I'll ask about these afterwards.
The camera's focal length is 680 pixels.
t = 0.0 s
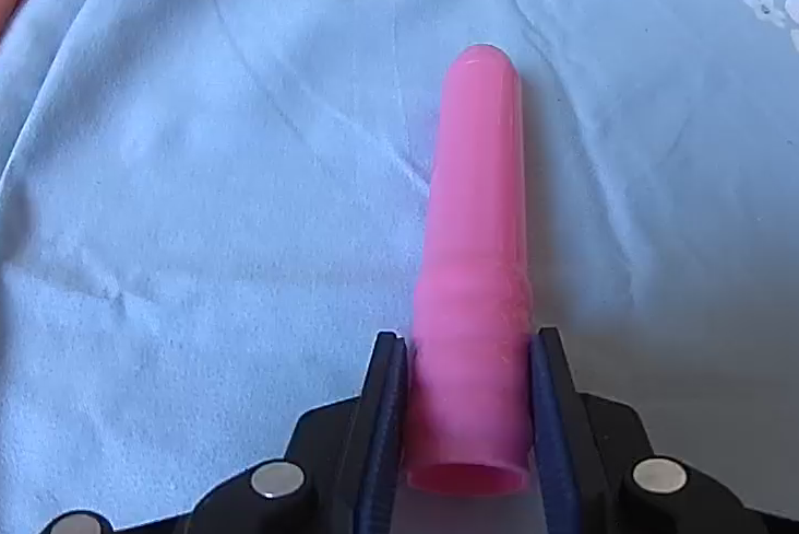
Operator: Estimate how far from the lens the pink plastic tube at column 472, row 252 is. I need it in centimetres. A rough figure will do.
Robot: about 13 centimetres
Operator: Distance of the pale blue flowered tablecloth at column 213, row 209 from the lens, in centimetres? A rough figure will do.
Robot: about 14 centimetres
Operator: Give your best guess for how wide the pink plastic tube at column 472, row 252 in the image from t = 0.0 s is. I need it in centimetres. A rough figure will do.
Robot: about 2 centimetres
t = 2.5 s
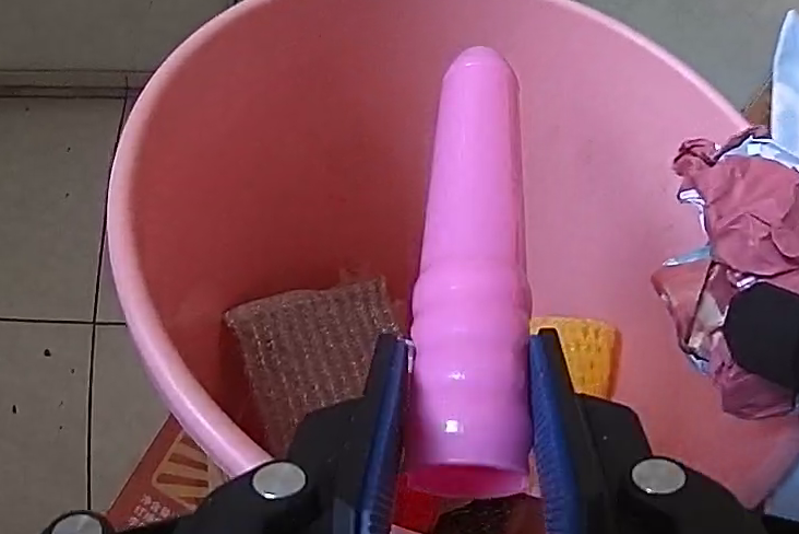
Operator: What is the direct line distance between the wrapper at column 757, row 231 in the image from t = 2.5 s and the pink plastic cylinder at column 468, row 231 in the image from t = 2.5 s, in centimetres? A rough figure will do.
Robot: about 7 centimetres
